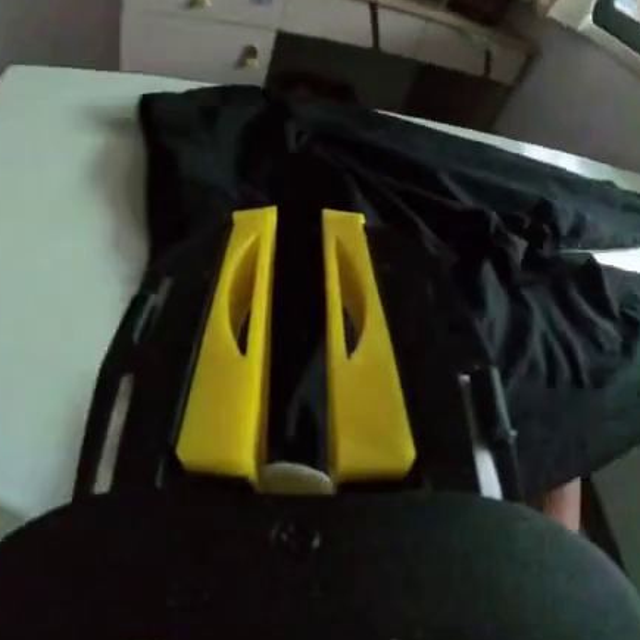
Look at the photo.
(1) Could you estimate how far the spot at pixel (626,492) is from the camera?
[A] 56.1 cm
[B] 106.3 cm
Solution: [B] 106.3 cm
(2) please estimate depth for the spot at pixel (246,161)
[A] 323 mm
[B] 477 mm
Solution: [A] 323 mm
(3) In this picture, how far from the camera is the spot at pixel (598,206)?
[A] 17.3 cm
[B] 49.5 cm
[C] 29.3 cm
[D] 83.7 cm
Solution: [B] 49.5 cm
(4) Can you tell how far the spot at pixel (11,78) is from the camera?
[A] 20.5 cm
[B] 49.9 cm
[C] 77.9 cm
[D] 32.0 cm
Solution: [D] 32.0 cm
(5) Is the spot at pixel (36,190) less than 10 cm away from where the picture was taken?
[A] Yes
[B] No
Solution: [B] No
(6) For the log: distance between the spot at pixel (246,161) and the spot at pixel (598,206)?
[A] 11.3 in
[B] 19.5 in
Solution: [B] 19.5 in
